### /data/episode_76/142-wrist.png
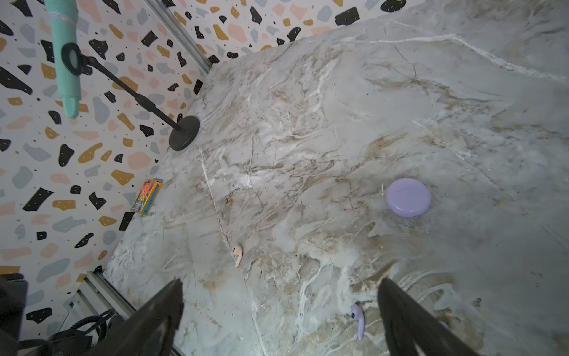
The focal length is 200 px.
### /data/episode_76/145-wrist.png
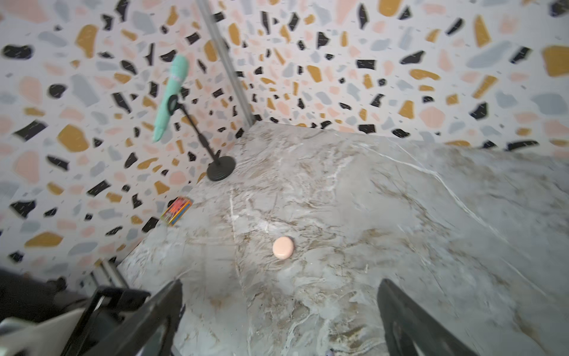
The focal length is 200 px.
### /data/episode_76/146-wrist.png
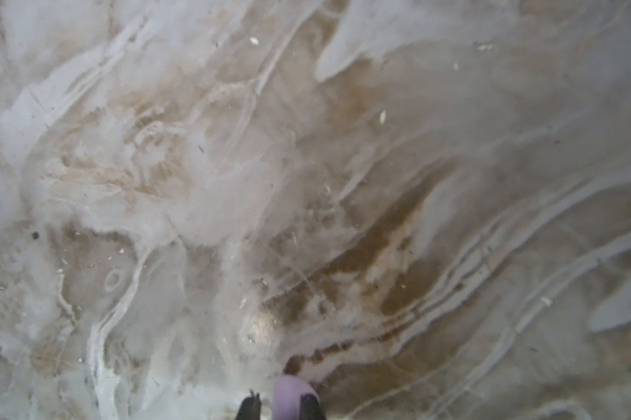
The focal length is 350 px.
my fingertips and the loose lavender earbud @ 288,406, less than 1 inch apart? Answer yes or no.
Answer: yes
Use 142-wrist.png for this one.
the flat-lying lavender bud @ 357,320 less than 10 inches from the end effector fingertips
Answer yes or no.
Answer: yes
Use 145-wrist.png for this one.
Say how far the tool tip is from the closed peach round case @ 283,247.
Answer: Close to 14.9 inches.
